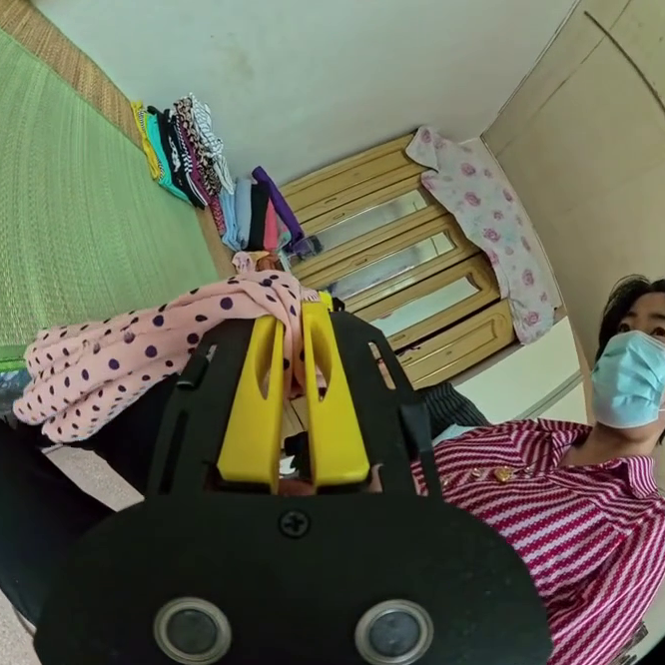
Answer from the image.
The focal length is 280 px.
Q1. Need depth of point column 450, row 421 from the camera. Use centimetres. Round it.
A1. I'd say 118 centimetres.

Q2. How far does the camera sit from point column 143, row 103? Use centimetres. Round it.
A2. About 75 centimetres.

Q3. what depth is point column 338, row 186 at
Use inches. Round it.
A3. 78 inches from the camera.

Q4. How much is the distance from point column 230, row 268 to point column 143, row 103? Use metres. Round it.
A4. Approximately 0.94 metres.

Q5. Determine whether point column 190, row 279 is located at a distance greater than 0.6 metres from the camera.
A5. yes

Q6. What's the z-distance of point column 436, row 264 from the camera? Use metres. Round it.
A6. It's about 2.04 metres away.

